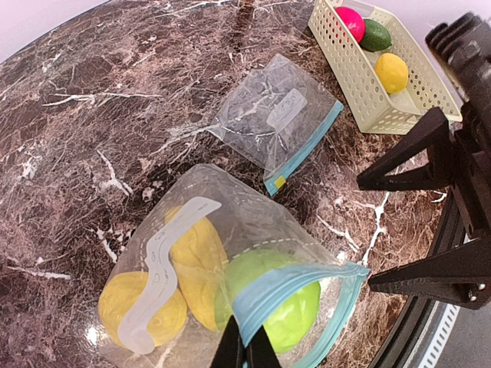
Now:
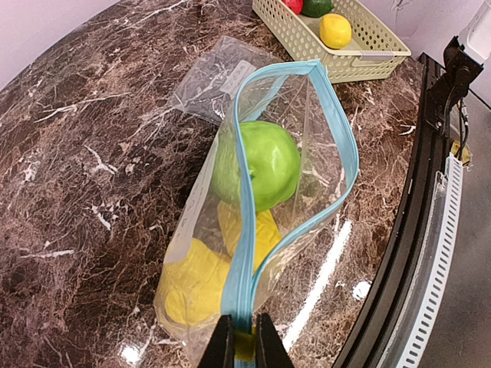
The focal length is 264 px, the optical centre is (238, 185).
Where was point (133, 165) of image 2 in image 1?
[152, 190]
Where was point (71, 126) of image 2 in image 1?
[85, 121]
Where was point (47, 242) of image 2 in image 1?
[40, 259]
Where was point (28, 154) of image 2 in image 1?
[29, 144]
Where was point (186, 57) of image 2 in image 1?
[230, 67]
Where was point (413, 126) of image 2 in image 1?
[445, 193]
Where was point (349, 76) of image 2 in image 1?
[398, 129]
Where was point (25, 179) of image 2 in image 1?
[22, 175]
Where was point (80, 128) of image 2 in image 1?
[96, 127]
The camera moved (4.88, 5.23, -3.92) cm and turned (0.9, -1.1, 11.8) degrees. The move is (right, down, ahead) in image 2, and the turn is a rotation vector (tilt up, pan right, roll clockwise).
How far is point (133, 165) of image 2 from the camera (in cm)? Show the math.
Match in image 1: (152, 190)
Lens distortion: too large to triangulate
Estimated depth ≈ 31.1 cm
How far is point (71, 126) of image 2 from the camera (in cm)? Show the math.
Match in image 1: (85, 121)
Lens distortion: too large to triangulate
Estimated depth ≈ 32.6 cm
